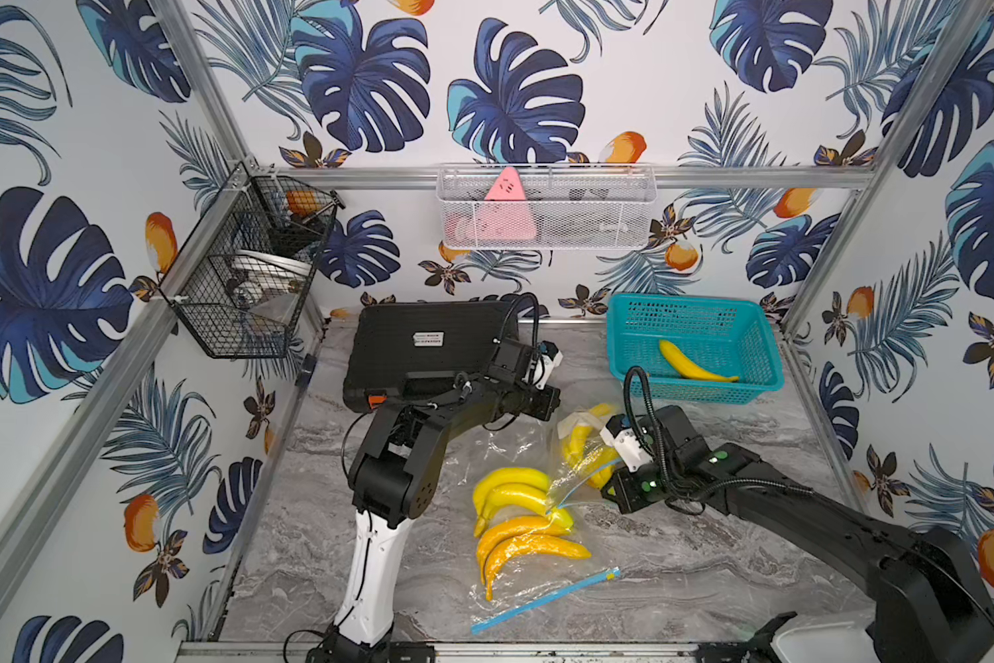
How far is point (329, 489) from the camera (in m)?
0.96
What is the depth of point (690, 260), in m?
1.14
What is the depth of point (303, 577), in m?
0.85
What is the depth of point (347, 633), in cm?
65.1
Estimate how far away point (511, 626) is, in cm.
81.0
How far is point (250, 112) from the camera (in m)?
0.87
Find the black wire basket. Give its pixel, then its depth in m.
(238, 286), 0.851 m
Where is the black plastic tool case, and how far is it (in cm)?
(422, 348), 109.2 cm
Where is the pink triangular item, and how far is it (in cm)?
(505, 209), 93.9 cm
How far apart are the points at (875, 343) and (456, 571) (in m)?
0.90
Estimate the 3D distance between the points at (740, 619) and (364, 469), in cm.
65.6
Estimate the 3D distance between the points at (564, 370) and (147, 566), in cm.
82.3
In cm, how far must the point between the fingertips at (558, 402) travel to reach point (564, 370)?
13.7
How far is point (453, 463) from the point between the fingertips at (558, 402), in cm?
25.1
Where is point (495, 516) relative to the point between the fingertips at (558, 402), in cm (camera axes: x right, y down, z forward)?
-12.5, 20.4, -11.8
